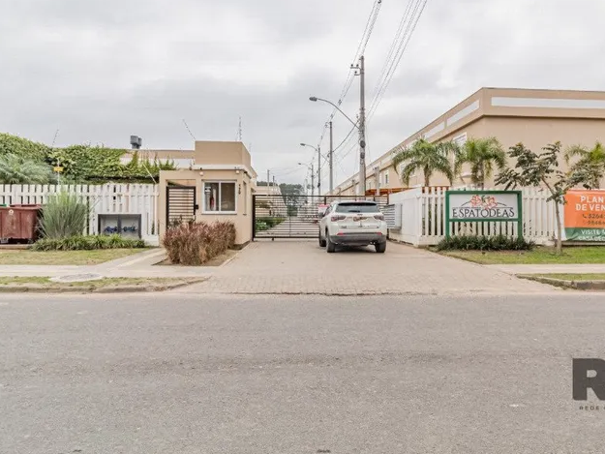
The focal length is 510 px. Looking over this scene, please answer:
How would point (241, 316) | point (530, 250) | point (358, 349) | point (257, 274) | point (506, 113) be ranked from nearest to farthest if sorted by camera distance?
point (358, 349) → point (241, 316) → point (257, 274) → point (530, 250) → point (506, 113)

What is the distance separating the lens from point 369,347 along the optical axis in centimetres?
548

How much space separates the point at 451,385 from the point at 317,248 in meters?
14.9

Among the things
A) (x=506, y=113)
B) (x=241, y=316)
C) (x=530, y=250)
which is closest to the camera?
(x=241, y=316)

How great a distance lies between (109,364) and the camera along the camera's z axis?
197 inches

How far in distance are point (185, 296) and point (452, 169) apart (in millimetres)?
21037

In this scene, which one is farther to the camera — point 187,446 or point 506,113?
point 506,113

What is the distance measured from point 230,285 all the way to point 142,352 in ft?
14.7

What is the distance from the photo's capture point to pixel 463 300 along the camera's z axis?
838 cm

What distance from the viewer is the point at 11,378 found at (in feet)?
15.1

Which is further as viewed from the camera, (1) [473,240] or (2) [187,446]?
(1) [473,240]

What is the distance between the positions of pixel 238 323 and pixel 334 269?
5672 millimetres

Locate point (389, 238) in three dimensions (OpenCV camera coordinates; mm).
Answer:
(4065, 539, 23496)

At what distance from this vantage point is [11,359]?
5.17 meters

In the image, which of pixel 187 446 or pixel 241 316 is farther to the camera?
pixel 241 316

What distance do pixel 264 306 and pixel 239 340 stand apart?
6.77ft

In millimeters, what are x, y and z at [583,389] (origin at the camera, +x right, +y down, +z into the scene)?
(2327, 1348, 4136)

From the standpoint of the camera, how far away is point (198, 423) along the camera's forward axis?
3637mm

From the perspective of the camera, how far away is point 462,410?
12.4ft

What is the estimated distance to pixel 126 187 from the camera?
18923 mm

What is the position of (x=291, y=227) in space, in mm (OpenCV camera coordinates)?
(-492, 41, 24577)

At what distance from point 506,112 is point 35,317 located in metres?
26.9

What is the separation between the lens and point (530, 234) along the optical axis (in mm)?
17660
